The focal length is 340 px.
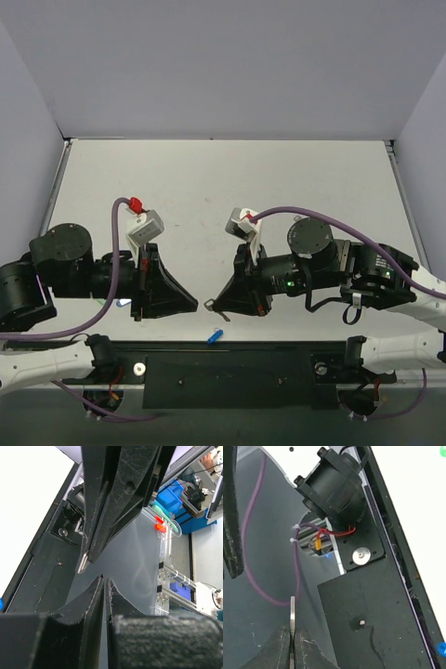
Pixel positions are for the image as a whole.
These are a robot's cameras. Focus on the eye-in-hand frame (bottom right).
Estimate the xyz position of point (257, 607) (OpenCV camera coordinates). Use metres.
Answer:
(-0.142, 0.092, 0.599)

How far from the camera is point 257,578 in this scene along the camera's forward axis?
0.621 m

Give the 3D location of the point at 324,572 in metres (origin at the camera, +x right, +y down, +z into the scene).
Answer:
(-0.018, 0.027, 0.568)

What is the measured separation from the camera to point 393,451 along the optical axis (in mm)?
592

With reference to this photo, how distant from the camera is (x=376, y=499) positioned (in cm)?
58.4

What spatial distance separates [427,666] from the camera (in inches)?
17.89

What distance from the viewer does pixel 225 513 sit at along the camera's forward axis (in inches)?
4.84

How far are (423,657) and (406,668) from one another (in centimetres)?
2.8

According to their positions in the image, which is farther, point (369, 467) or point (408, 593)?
point (369, 467)

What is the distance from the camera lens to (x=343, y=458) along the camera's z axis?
457mm

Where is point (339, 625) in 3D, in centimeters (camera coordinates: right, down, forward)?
(0.8, 10.7, 52.3)

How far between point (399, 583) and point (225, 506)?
16.33 inches

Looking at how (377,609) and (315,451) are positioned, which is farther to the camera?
(377,609)

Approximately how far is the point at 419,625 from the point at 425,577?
70 millimetres

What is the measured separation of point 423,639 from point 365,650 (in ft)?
0.279

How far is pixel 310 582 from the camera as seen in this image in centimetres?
57.3

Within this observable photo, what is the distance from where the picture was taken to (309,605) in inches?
21.98

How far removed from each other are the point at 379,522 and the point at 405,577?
0.104 m

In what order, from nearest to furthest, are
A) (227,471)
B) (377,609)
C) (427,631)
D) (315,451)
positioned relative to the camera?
(227,471)
(315,451)
(427,631)
(377,609)

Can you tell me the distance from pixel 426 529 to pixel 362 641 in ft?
0.635

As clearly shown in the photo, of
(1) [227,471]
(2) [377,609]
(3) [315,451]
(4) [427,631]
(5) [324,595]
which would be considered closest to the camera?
(1) [227,471]

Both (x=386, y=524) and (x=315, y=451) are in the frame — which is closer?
(x=315, y=451)

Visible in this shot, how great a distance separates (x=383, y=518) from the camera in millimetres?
563
